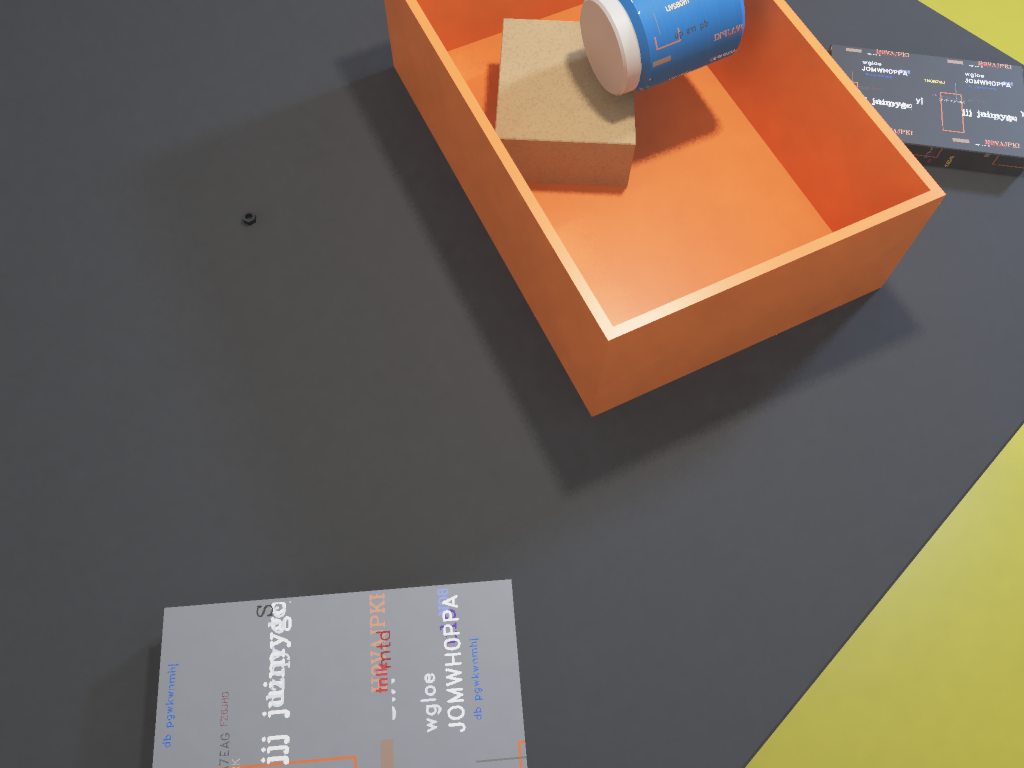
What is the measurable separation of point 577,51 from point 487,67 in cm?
9.9

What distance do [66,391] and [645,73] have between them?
0.495 m

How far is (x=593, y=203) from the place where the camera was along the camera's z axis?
0.769 m

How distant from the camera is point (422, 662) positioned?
584 mm

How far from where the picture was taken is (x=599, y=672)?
61.1 cm

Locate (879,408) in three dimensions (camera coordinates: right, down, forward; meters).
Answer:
(0.274, 0.018, 0.694)

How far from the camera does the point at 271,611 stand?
59.7 centimetres

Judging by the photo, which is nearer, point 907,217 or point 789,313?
point 907,217

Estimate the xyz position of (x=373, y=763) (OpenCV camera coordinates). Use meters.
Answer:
(-0.083, 0.228, 0.559)

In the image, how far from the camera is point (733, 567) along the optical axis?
64.2 centimetres

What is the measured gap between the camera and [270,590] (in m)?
0.633

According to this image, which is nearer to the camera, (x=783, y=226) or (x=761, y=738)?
(x=761, y=738)

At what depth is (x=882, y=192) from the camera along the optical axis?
2.232 feet

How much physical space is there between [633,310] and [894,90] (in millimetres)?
312

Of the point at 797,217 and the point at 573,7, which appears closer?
the point at 797,217

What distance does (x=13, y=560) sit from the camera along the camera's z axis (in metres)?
0.640

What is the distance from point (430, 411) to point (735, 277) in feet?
0.789
